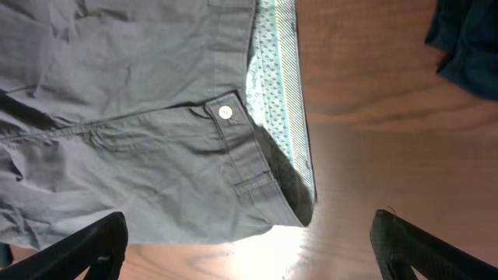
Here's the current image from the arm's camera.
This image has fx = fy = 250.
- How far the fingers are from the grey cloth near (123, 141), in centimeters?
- approximately 32.0 cm
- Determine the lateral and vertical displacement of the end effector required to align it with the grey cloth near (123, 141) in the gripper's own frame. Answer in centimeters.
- left by 17.8 cm; down by 8.1 cm
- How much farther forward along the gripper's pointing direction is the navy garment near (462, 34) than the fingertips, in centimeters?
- approximately 15.4 cm
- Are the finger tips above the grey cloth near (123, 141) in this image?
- no
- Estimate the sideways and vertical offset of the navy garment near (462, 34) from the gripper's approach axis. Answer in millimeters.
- right by 178 mm; up by 64 mm
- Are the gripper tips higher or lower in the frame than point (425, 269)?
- higher
